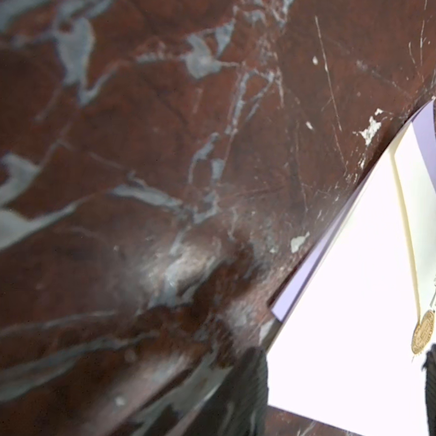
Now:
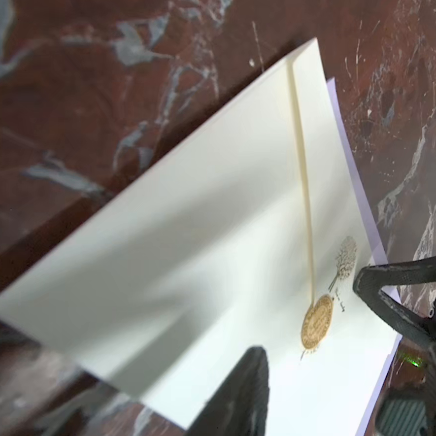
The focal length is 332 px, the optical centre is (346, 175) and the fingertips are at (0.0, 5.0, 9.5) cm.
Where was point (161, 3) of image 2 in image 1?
[227, 9]
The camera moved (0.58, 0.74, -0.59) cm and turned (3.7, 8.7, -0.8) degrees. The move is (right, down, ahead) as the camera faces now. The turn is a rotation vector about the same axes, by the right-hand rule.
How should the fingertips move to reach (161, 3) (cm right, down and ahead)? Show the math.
In image 1: (227, 9)
Lens distortion: small
Corrected for the turn = (227, 9) rotated by (-3.7, -8.7, 0.8) degrees = (174, 23)
Disparity in y = 23 - 3 = 20 px
Pixels from centre = 23 - 175 = -152 px
Depth = (focal length * move down - pixels from centre * move ahead) / disparity = (332 * 0.74 - (-152) * (-0.59)) / 20 = (245.68 - 89.68) / 20 = 156 / 20 = 7.8 cm
Right of the camera: about -4.4 cm
Down from the camera: about -3.8 cm
From the fingertips = (right, down, depth) - fingertips = (-4.4, -3.8, 7.8) - (0.0, 5.0, 9.5) = (-4.4, -8.8, -1.7) cm
Would closing now pinch that exact spot? no
